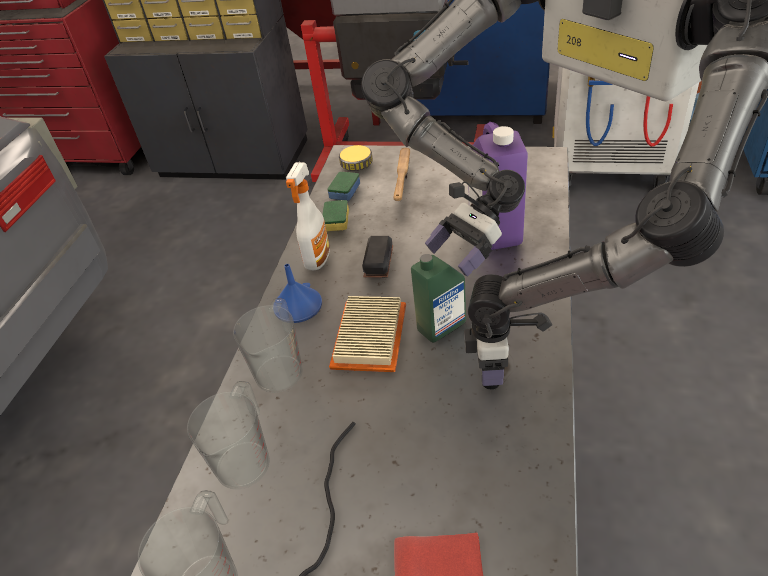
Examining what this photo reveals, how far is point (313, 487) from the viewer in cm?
114.6

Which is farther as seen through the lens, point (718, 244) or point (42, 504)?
point (42, 504)

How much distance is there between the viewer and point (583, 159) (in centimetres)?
300.1

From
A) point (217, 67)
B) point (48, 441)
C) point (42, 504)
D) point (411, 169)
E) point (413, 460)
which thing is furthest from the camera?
point (217, 67)

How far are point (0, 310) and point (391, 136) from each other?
2343mm

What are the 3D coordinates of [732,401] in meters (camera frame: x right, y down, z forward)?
(1.202, 0.391, 2.205)

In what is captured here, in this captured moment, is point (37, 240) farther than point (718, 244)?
Yes

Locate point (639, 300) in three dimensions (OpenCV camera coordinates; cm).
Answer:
(103.8, 5.1, 259.9)

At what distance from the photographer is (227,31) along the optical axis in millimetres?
3139

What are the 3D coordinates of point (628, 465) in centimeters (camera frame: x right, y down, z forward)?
(79.2, 57.5, 207.1)

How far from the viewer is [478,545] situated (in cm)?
103.0

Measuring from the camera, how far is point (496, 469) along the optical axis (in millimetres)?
1134

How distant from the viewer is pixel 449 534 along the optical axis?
3.464 ft

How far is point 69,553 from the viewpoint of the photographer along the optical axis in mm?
2053

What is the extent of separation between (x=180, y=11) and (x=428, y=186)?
202.7 cm

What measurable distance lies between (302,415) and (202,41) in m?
2.54

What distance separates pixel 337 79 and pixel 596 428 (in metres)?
3.14

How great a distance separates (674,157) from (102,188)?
120.05 inches

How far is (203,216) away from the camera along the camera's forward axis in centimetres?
337.3

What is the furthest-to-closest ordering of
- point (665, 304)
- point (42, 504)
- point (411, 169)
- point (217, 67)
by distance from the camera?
point (217, 67) > point (665, 304) > point (42, 504) > point (411, 169)

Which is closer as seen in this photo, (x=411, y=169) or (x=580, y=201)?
(x=411, y=169)

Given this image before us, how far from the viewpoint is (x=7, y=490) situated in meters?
2.25

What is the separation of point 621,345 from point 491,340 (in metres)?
1.49
